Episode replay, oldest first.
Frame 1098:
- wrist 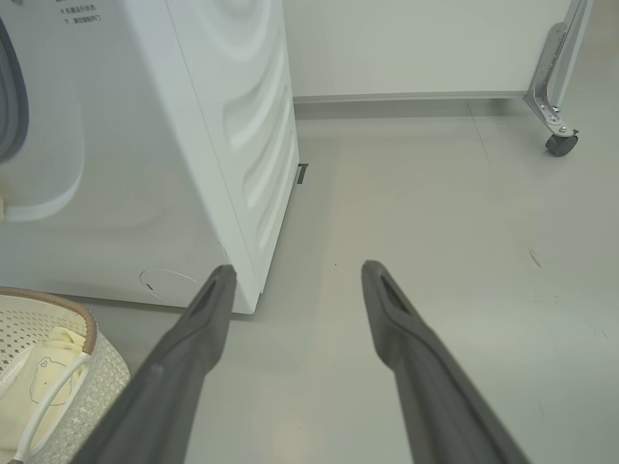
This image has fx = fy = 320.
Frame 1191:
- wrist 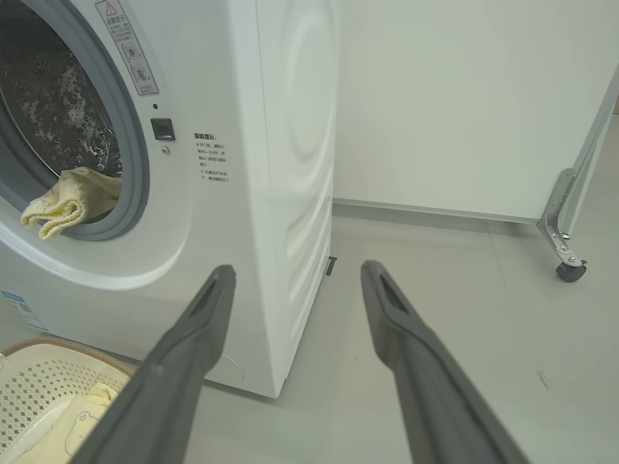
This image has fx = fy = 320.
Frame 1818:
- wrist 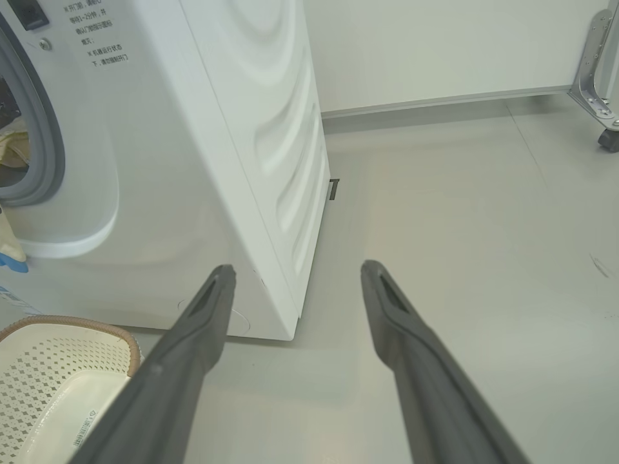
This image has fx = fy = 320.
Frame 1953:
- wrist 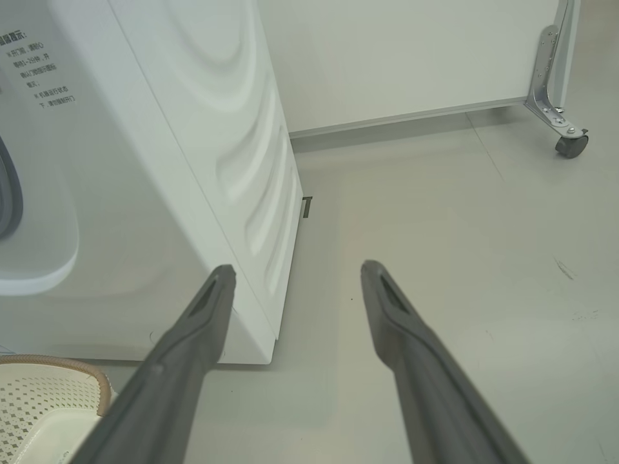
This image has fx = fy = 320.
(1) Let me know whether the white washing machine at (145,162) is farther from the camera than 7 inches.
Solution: Yes
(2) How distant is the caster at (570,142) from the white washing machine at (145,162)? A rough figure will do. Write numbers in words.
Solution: Thirty-two inches
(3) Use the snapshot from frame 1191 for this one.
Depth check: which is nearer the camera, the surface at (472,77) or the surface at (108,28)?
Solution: The surface at (108,28)
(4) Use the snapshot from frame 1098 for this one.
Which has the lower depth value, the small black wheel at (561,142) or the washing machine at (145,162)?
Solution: The washing machine
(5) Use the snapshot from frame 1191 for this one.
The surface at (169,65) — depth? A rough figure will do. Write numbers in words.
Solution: Ten inches
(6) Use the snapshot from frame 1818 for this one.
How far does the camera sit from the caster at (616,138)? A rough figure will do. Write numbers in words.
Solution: Twenty-five inches
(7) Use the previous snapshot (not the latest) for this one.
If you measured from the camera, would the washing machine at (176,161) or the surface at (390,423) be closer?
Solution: The washing machine at (176,161)
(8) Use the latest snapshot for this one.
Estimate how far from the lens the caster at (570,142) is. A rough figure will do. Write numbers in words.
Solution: Twenty-seven inches
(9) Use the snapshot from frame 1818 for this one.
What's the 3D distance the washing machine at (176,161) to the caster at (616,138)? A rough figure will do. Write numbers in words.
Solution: Thirty-three inches
